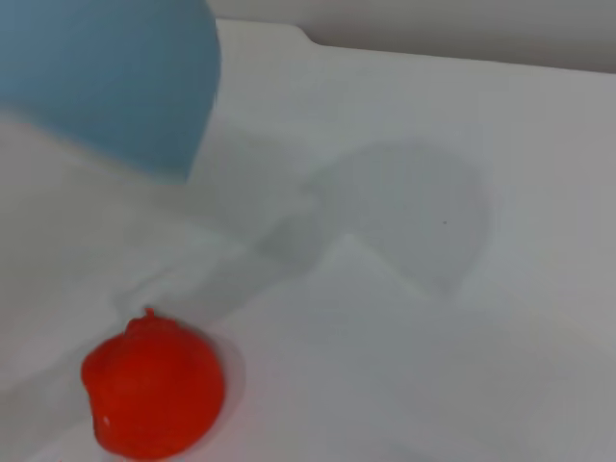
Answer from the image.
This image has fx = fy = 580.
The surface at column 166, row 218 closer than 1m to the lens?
Yes.

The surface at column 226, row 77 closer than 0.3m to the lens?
No.

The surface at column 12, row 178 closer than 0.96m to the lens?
Yes.

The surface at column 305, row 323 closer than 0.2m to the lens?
No.

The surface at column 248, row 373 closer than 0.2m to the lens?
No.

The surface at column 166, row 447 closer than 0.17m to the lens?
No.

